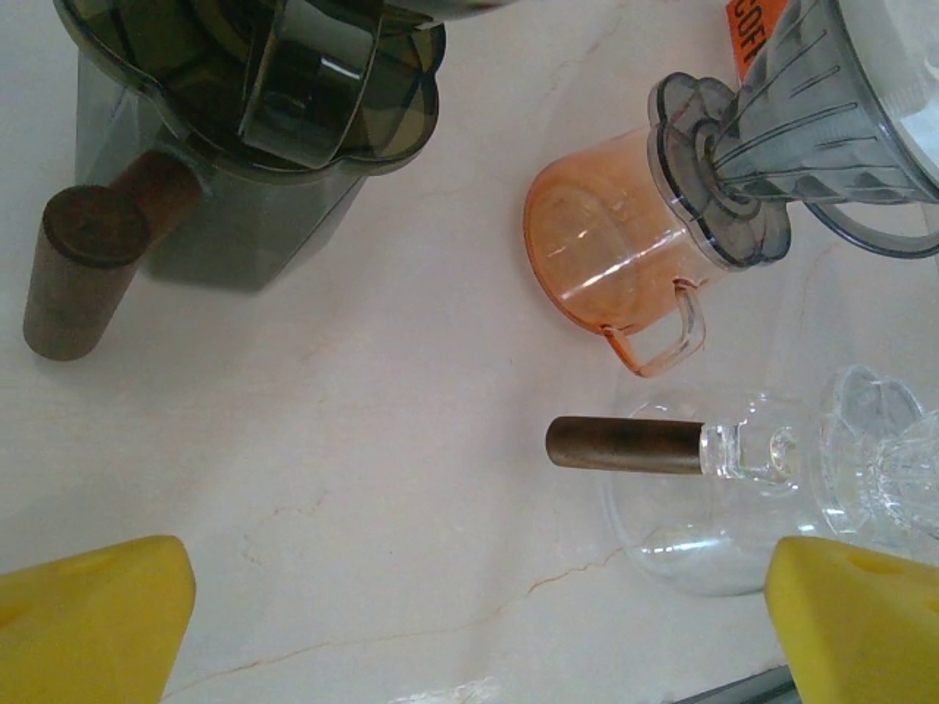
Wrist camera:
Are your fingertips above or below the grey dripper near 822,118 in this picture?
Below

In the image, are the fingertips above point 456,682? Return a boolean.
True

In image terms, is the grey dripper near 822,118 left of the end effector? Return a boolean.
False

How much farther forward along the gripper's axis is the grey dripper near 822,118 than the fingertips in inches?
5.3

